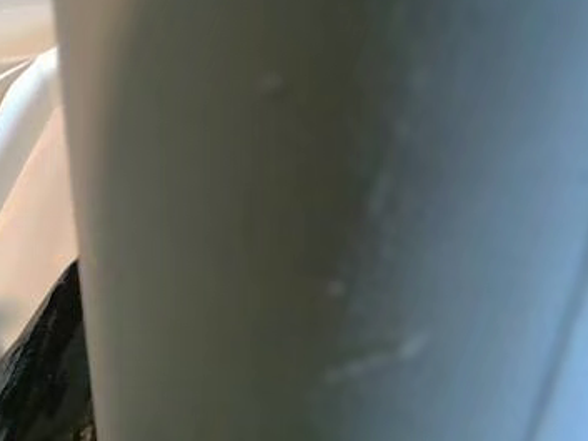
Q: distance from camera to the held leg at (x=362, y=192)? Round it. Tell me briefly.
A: Looks like 2 inches.
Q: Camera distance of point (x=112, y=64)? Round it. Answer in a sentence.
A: That's 2 inches.
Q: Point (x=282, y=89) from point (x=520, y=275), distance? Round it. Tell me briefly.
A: Estimated: 1 inch.
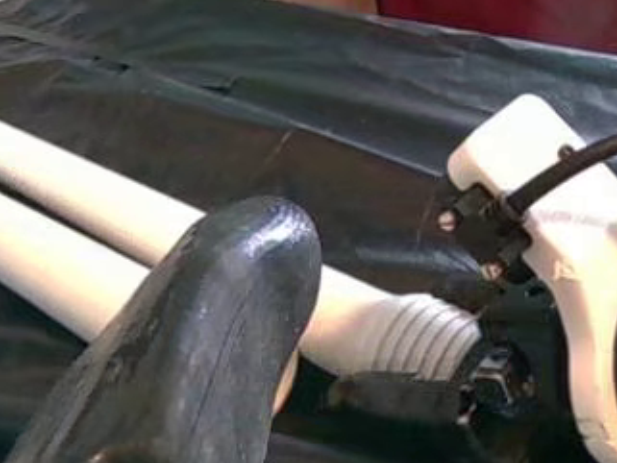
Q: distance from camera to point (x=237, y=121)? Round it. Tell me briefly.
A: Looks like 21 inches.
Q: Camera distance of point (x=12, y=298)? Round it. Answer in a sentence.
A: That's 15 inches.
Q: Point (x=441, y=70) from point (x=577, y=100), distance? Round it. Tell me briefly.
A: Estimated: 4 inches.
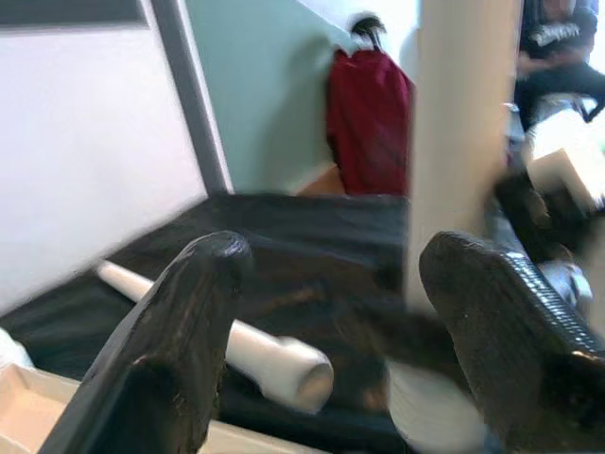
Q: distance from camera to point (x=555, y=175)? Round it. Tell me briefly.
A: Looks like 5 inches.
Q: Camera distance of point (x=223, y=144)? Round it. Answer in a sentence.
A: That's 44 inches.
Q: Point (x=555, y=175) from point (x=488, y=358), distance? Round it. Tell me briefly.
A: Estimated: 4 inches.
